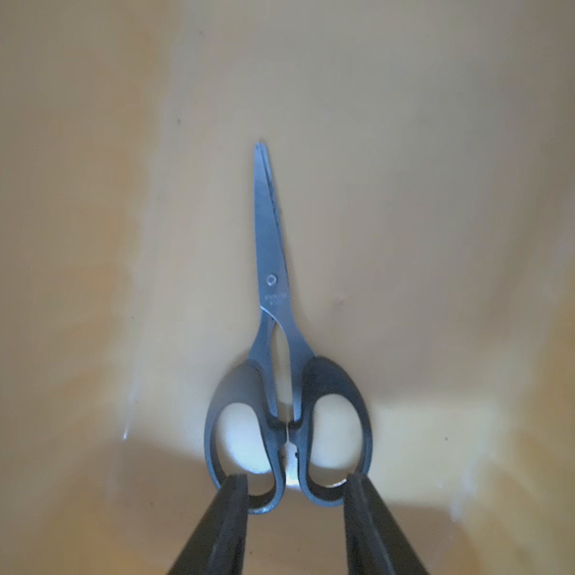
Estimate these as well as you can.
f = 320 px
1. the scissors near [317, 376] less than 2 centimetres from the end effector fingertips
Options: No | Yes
No
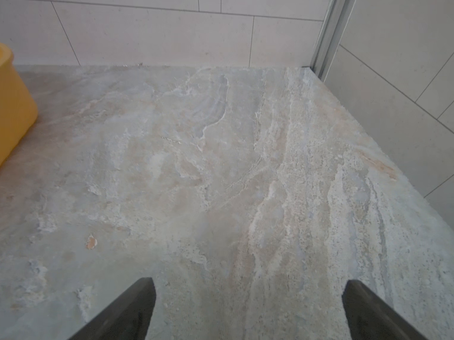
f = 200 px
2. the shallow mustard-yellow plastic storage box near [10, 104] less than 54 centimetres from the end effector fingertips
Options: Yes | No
Yes
